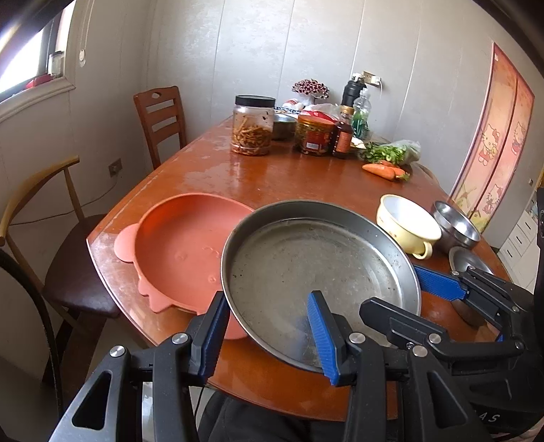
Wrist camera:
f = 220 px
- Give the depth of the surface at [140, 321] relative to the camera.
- Roughly 15.7 cm from the viewpoint.
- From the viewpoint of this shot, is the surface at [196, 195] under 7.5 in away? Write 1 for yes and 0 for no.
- 0
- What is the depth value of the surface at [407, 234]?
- 25.4 cm or so.
